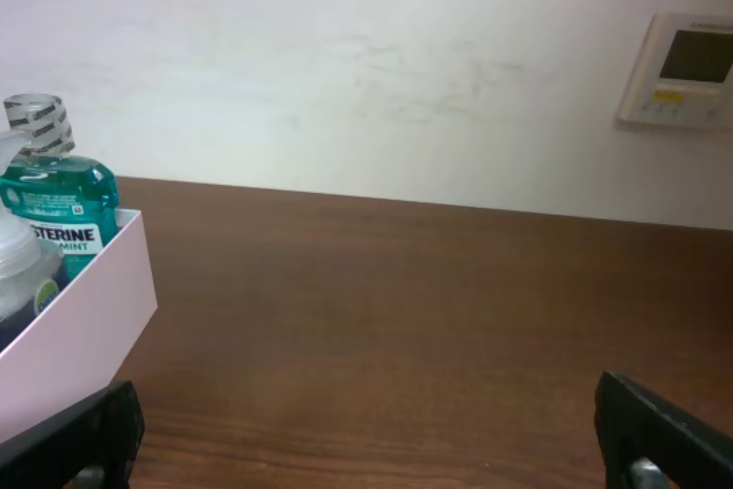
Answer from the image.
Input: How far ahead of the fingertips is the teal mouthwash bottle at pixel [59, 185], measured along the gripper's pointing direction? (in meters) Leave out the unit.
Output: 0.204
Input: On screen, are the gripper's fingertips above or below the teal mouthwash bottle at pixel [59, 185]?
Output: below
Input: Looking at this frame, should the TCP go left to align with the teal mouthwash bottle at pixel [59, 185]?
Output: yep
